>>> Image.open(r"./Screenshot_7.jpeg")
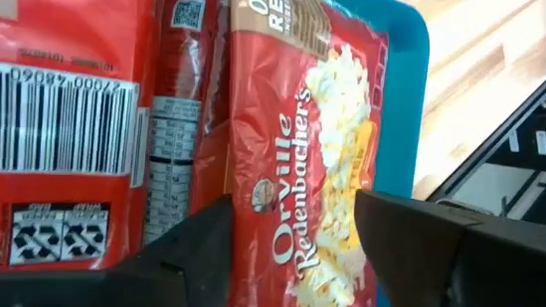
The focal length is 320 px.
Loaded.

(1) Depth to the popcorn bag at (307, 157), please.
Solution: 4.4 in
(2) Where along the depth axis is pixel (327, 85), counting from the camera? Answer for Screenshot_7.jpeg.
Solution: 4.7 in
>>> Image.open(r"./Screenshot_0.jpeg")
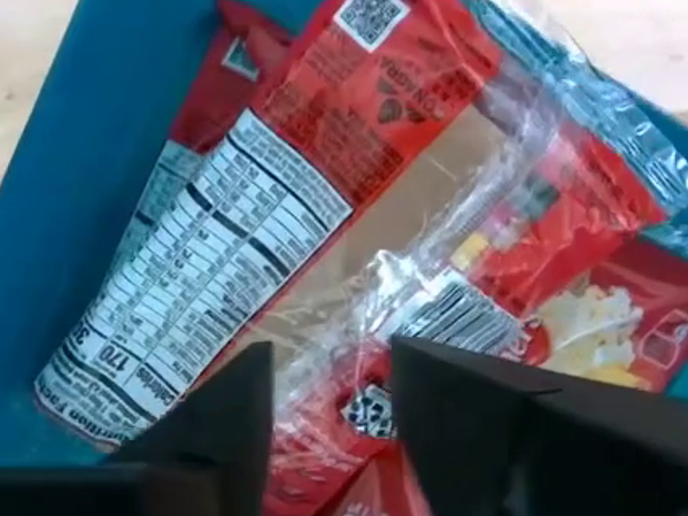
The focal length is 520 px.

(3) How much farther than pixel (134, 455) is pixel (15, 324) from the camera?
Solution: 3.5 in
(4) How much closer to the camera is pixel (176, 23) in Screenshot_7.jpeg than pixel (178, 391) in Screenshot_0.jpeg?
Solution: 1.6 in
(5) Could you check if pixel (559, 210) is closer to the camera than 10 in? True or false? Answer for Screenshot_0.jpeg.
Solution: true
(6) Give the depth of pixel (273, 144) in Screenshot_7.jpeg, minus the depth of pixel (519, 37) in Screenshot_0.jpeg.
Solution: -1.6 in
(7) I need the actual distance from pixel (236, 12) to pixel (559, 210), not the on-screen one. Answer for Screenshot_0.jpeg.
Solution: 4.2 in
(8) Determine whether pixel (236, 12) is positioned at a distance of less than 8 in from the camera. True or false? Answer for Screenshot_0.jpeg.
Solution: true
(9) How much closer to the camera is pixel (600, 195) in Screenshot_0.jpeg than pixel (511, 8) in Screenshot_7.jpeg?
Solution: 7.9 in
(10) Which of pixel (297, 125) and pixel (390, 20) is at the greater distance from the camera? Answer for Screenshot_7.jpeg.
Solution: pixel (390, 20)
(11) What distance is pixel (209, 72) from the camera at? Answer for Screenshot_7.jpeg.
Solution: 4.4 in
